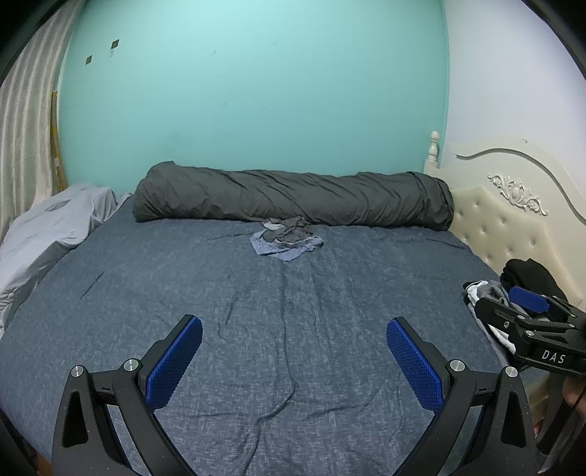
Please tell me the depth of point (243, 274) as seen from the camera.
Its depth is about 0.716 m.

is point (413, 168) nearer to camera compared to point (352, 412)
no

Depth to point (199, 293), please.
It's about 0.614 m away.

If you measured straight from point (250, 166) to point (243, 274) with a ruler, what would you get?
~0.748 m

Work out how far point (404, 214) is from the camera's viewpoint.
About 1.058 m from the camera.

